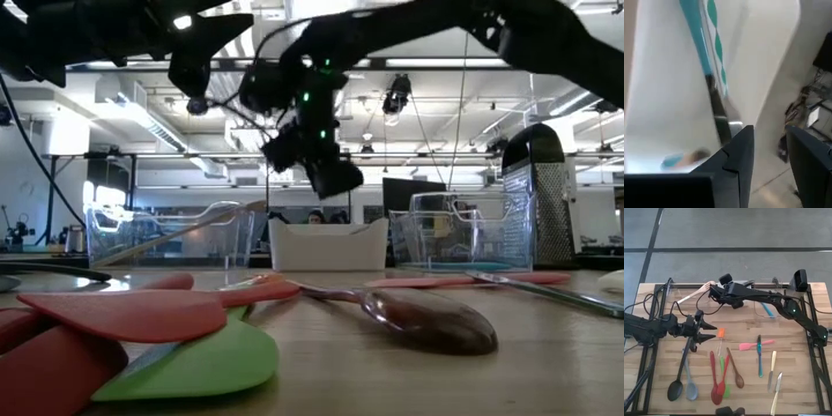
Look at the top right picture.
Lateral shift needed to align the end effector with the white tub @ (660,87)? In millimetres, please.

About 114 mm left, I think.

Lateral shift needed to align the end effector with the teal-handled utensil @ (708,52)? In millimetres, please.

About 57 mm left, I think.

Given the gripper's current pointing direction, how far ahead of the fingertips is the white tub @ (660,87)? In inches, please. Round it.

4 in.

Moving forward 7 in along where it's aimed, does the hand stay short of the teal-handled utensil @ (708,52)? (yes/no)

no

